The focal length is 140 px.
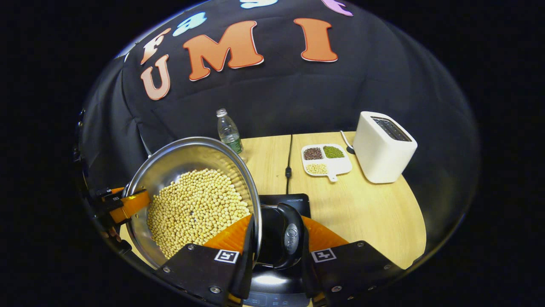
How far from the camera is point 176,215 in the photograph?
0.595ft

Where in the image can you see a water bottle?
[228, 130]

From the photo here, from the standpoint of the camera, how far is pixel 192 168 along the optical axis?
0.232 metres

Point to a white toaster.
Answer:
(383, 147)

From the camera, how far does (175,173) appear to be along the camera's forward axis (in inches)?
8.90

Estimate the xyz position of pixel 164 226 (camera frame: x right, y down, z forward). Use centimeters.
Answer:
(-18.4, 11.7, 16.8)

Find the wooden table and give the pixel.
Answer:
[374, 213]

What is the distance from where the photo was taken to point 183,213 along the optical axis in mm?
185

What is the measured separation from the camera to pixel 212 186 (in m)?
0.213

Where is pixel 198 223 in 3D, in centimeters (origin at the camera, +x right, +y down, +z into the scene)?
(-10.7, 9.5, 17.3)

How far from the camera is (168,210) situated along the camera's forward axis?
187 mm

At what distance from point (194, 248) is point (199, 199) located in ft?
0.490

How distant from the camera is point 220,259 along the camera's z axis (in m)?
0.060

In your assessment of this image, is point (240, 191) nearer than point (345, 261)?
No

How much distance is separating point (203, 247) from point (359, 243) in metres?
0.103

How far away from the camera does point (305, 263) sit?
0.063 meters

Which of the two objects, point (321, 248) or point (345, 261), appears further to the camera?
point (321, 248)

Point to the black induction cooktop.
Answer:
(287, 199)

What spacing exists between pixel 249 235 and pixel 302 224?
0.146 feet

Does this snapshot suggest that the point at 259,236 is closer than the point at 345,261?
No

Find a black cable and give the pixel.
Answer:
(288, 168)

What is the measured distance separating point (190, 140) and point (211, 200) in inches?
4.42
